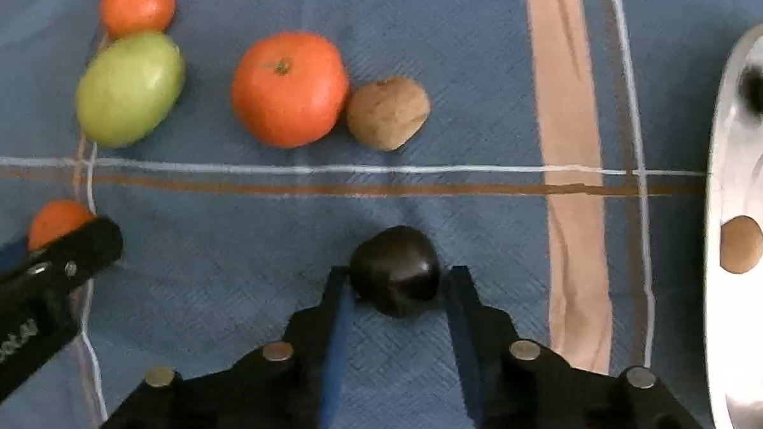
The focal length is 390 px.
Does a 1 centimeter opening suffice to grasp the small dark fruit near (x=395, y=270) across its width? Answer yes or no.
no
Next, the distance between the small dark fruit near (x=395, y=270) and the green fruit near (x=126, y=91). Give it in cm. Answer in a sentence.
Taking depth into account, the small dark fruit near (x=395, y=270) and the green fruit near (x=126, y=91) are 11.3 centimeters apart.
